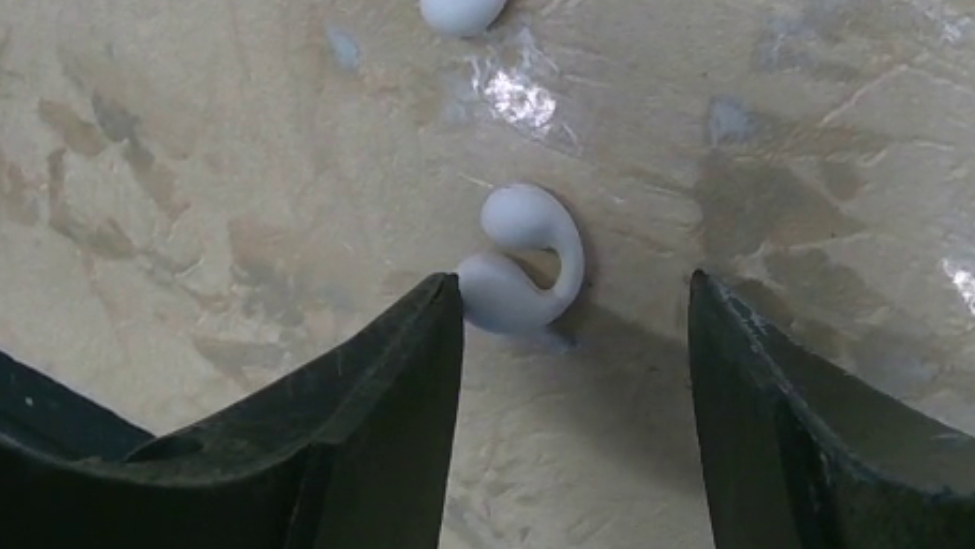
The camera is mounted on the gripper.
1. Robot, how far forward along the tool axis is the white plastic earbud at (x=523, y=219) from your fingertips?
0.6 in
